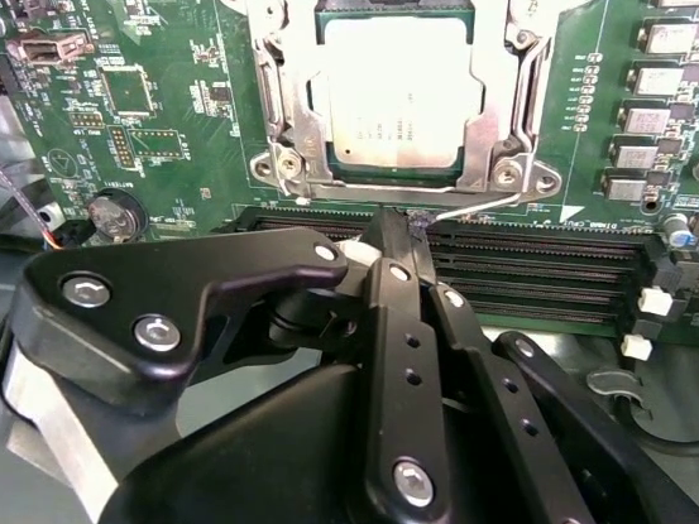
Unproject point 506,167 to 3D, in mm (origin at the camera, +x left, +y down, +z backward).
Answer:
(-47, -28, -149)

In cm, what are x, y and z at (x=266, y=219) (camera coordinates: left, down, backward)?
(3.0, -1.6, -18.3)

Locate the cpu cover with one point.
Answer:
[510, 90]

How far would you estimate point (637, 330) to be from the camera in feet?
0.515

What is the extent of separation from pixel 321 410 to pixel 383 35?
10.3cm

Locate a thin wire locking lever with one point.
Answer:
(489, 202)

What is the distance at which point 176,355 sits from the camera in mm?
71

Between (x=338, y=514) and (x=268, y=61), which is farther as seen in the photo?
(x=268, y=61)

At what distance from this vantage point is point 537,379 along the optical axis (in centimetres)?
10.6

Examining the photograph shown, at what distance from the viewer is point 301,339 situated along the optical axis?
0.372 feet

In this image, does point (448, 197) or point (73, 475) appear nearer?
point (73, 475)

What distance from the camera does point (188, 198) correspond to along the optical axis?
0.629 ft

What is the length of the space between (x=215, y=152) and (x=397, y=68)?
2.87 inches

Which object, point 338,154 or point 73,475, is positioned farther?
point 338,154

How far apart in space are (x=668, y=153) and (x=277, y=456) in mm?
138

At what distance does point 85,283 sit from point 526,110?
12.1 centimetres

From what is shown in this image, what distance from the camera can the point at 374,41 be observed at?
5.35 inches

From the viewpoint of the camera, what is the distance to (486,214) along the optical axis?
0.546ft

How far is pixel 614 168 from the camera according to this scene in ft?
0.478
